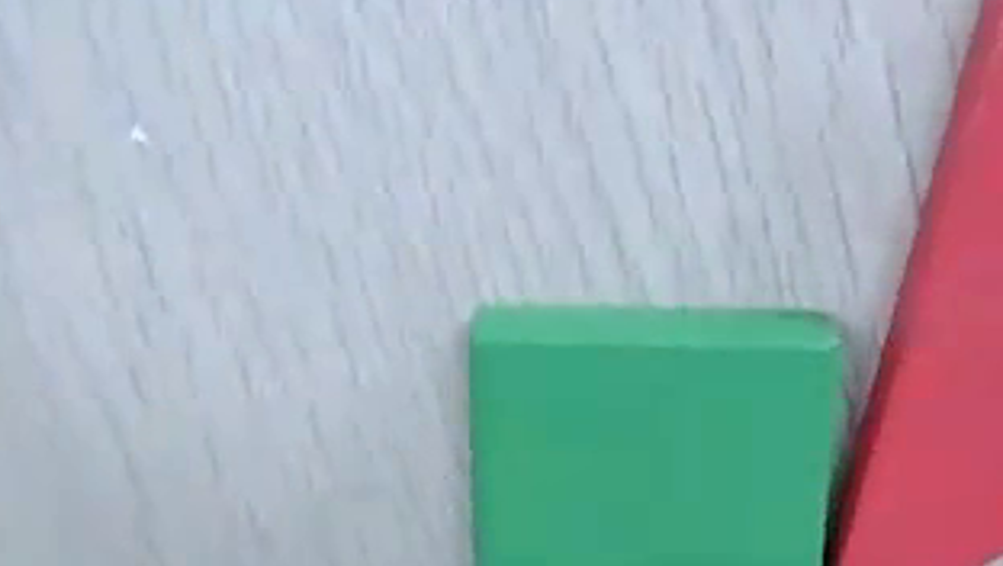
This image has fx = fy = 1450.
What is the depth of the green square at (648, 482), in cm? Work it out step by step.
Physical size: about 3.6 cm
Opposite edges: (470, 478), (833, 487)
Size in pixels = sqrt((833 - 470)^2 + (487 - 478)^2) = 363 px
Distance = focal length * physical size / size in pixels = 1450 * 3.6 / 363 = 14.4 cm
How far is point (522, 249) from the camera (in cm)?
14.4
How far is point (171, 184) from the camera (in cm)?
14.1
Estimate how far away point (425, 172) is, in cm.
14.1
